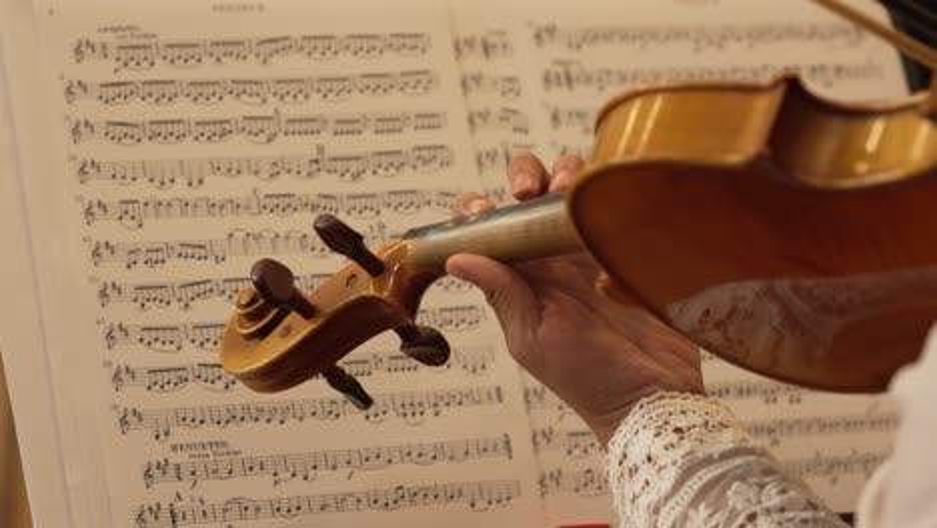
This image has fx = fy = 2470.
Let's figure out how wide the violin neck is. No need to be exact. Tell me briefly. The violin neck measures 2 cm across.
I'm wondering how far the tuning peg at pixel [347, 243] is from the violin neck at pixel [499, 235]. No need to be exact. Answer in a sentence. The Euclidean distance from the violin neck at pixel [499, 235] to the tuning peg at pixel [347, 243] measures 8 cm.
